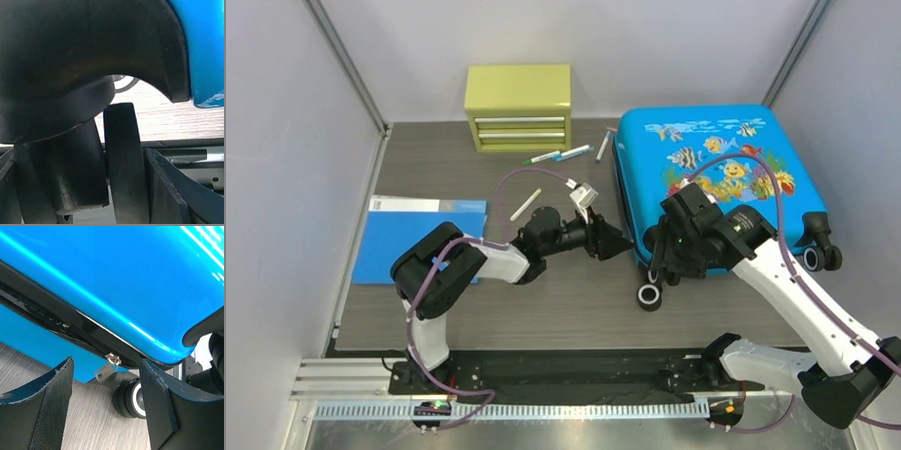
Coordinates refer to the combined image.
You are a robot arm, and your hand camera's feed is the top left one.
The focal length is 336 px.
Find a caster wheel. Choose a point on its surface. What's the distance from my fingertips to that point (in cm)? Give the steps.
Where the fingertips would meet: at (85, 154), depth: about 14.9 cm
Caster wheel: at (121, 166), depth: about 11.6 cm
Ahead = object depth - fingertip depth = 11.6 - 14.9 = -3.3 cm
Right of the fingertips: about 1.3 cm
Down from the fingertips: about 0.0 cm
Total distance = sqrt(ahead^2 + right^2 + down^2) = sqrt((-3.3)^2 + 1.3^2 + 0.0^2) = 3.5 cm
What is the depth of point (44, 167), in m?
0.112
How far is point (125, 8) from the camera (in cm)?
7.1
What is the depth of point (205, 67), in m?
0.074
